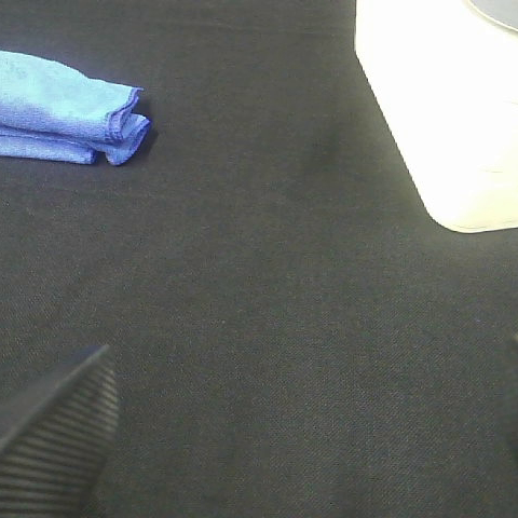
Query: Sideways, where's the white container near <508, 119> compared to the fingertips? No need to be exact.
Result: 139 millimeters right
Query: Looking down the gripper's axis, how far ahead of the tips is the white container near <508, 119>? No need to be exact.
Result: 258 millimeters
